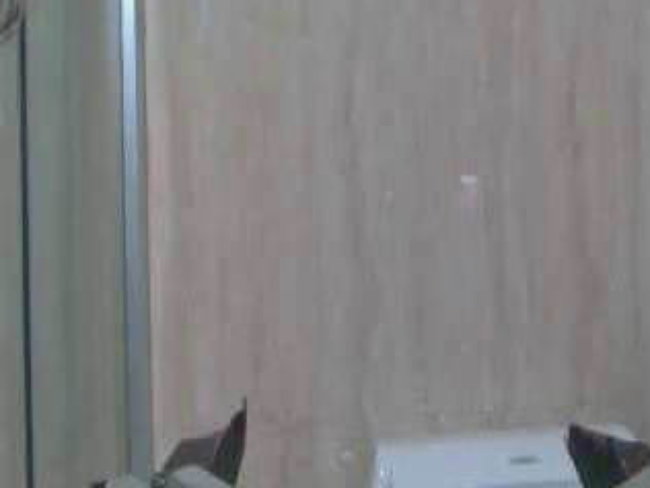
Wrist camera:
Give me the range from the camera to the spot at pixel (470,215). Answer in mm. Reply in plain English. 1133 millimetres, roughly.
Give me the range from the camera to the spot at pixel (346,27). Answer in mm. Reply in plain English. 1144 millimetres, roughly.
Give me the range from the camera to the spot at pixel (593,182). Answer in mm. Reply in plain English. 1126 millimetres, roughly.
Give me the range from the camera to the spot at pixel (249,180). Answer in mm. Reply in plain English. 1134 millimetres, roughly.
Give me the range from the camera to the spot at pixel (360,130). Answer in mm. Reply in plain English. 1139 millimetres, roughly.
